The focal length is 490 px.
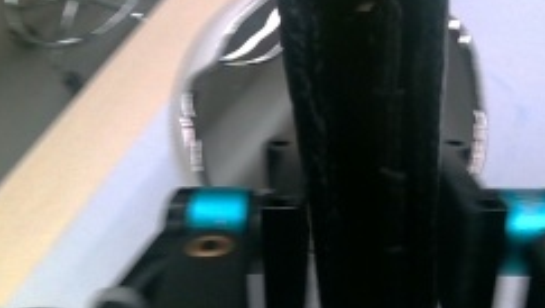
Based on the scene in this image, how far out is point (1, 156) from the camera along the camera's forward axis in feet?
3.788

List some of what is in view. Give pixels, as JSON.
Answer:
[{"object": "black strap", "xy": [362, 66]}]

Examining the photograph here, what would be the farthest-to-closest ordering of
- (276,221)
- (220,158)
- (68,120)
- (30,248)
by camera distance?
1. (68,120)
2. (30,248)
3. (220,158)
4. (276,221)

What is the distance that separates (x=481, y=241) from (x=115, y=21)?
1.226 m

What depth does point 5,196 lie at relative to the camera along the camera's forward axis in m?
0.341

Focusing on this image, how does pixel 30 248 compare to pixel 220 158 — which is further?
pixel 30 248

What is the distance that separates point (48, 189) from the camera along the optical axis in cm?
33.2

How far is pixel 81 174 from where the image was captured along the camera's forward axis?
330mm

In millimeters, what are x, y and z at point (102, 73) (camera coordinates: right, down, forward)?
(-124, -59, 372)

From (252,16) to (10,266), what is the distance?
8.98 inches

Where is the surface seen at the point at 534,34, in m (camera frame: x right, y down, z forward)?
(0.167, -0.076, 0.295)

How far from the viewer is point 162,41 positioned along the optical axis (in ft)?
1.218

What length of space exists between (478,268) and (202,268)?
4.6 centimetres

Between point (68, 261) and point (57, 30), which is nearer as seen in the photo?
point (68, 261)

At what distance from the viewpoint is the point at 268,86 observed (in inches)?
7.30

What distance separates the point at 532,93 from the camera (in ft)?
0.910

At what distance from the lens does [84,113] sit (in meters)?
0.357

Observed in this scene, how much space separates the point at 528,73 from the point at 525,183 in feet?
0.240
